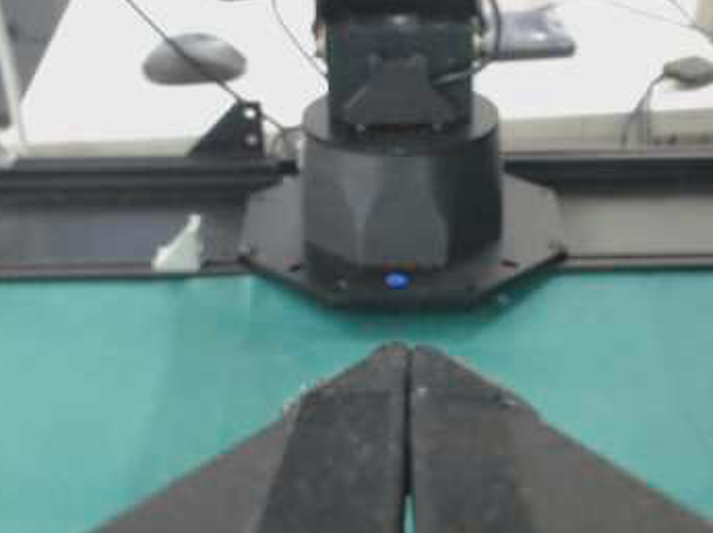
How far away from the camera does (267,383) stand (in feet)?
2.363

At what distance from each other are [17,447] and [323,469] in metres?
0.590

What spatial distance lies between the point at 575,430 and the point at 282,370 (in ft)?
0.537

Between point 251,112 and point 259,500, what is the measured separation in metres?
0.931

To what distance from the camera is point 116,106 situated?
44.25 inches

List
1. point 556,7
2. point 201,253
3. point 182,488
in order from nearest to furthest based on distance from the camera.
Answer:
point 182,488, point 201,253, point 556,7

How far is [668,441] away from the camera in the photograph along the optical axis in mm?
664

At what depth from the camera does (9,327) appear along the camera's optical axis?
2.582 feet

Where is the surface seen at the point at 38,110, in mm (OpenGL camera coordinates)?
(-260, 127, -1119)

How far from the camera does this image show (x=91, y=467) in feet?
2.153

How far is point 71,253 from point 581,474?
795 mm

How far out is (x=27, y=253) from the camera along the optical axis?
880 mm

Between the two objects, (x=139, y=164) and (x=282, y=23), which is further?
(x=282, y=23)

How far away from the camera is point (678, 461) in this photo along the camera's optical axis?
0.647 metres

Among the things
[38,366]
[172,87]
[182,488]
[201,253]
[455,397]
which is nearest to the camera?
[182,488]

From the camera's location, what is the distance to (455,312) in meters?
0.785

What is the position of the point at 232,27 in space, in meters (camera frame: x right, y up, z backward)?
(-0.119, 0.230, -1.316)

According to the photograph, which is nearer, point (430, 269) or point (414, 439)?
point (414, 439)

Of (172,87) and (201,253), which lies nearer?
(201,253)

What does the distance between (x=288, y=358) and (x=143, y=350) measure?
0.271ft

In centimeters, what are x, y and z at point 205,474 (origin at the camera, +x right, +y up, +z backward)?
(-1.2, -1.7, -11.1)

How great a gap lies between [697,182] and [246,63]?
44.4 cm

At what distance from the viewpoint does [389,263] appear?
31.29 inches
